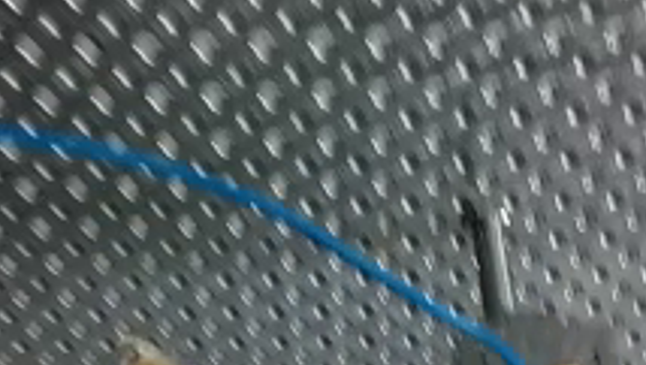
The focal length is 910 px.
[INFO] camera-to-thin post located at [484, 266] distance: 34cm
[INFO] the spot at pixel [553, 137] distance to camera: 34cm
[INFO] camera-to-spot at pixel [575, 182] distance: 35cm
[INFO] depth reading for the spot at pixel [532, 212]: 36cm
[INFO] d(the thin post located at [484, 266], the spot at pixel [532, 212]): 4cm
